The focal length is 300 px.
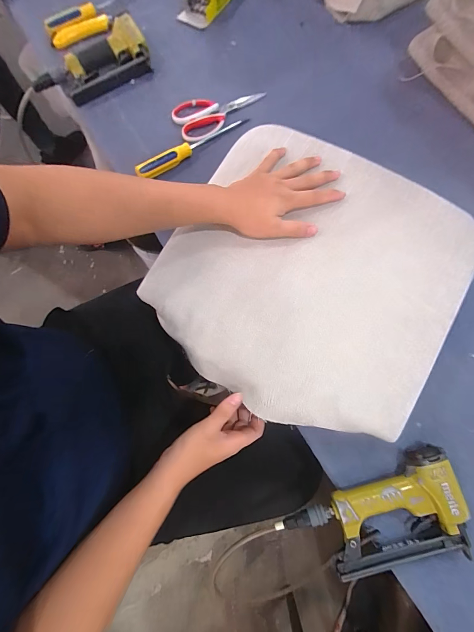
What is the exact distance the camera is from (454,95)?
24.18 inches

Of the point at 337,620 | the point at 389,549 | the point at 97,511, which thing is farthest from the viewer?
the point at 337,620

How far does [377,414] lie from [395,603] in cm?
110.9

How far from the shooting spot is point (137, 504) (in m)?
0.362

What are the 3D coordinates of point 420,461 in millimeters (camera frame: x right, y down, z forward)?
(258, 205, 414)

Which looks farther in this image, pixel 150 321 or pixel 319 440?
pixel 150 321

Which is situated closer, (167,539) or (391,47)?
(167,539)

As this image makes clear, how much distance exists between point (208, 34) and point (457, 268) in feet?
2.423

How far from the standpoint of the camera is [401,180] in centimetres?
49.7

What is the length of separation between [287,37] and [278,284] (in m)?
0.616

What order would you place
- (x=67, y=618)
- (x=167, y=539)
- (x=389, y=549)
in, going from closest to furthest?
(x=67, y=618)
(x=389, y=549)
(x=167, y=539)

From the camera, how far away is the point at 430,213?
1.572ft

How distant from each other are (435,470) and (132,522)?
407 millimetres

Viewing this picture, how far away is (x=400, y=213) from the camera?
1.572ft

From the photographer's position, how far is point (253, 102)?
2.087 feet

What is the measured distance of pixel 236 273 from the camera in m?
0.452

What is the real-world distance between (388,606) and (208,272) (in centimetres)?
134.2

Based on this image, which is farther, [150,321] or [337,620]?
[337,620]

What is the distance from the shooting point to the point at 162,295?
1.502 ft

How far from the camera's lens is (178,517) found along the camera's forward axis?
518mm

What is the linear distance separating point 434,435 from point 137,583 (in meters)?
1.228

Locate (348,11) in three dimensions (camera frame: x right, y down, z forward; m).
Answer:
(0.252, -0.688, 0.695)

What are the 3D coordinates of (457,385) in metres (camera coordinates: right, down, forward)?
(0.355, 0.113, 0.481)
